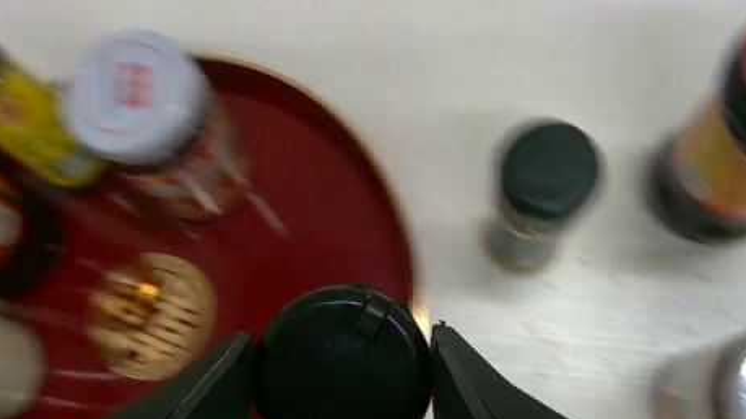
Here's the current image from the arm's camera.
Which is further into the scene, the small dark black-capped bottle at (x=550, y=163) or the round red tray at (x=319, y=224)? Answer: round red tray
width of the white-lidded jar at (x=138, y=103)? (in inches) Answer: 2.3
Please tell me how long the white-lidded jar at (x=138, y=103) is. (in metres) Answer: 0.105
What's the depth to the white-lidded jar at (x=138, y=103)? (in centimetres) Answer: 28.2
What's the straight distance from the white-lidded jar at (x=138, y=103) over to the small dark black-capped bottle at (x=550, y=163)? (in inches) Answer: 7.0
